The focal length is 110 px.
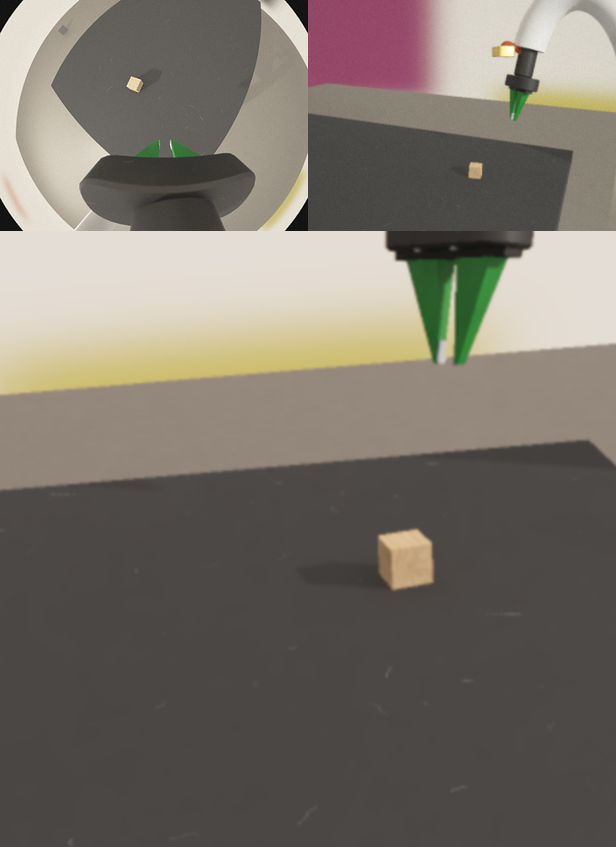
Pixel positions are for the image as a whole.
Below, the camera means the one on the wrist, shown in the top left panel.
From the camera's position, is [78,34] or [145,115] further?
[78,34]

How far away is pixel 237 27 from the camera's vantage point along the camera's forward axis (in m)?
0.219

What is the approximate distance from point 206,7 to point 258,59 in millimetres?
1616

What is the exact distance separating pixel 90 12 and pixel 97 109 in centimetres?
278.6

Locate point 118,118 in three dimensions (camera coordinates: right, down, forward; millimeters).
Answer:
(-89, 8, 256)

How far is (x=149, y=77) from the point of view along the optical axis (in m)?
0.250

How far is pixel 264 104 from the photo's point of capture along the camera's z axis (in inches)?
36.68

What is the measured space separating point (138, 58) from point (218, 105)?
9.17 inches

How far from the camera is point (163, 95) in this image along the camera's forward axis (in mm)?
245

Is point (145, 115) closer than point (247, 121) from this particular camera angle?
Yes

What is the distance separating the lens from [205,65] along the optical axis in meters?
0.234

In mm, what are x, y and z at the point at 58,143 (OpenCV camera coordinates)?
(-1603, 477, 1274)

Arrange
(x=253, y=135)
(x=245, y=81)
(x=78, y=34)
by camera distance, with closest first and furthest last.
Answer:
1. (x=245, y=81)
2. (x=253, y=135)
3. (x=78, y=34)

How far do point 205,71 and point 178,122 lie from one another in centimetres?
14.4

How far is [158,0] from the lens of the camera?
25.6 centimetres

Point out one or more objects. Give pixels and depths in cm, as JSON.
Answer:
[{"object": "cube", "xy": [134, 84], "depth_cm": 22.7}]

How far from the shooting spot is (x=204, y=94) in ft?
0.767

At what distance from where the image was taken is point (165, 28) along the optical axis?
0.817ft
